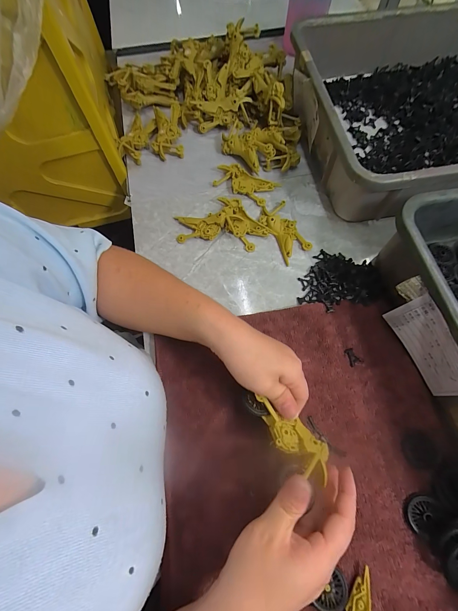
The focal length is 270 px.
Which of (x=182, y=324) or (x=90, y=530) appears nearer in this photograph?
(x=90, y=530)

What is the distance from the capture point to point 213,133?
496 mm

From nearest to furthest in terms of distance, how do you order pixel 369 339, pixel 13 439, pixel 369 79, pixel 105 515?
pixel 13 439 → pixel 105 515 → pixel 369 339 → pixel 369 79

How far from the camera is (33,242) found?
0.789ft

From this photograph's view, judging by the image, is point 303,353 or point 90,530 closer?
point 90,530

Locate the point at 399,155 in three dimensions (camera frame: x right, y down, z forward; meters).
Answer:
(0.283, -0.249, 0.451)

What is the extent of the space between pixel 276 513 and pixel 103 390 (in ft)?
0.541

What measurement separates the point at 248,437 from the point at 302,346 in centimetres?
12.7

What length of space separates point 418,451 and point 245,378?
0.218 m

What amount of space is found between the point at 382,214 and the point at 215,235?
0.250 meters

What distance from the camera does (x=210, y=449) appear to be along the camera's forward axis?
11.87 inches

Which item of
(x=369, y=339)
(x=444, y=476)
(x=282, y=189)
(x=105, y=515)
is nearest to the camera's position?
(x=105, y=515)

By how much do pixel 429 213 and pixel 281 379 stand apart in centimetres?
27.1

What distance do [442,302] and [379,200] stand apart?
17.6 cm

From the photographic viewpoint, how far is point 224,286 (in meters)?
0.384

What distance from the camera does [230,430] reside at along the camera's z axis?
308 mm

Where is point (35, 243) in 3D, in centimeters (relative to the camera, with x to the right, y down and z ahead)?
(-17.3, -5.6, 24.3)

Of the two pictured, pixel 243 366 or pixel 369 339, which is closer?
pixel 243 366

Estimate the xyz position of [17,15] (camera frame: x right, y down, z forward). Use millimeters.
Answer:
(-207, -284, 266)

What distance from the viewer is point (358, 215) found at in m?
0.411

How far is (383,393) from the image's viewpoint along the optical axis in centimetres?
32.4

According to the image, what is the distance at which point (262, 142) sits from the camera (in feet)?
1.473

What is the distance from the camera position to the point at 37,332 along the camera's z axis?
0.193 metres
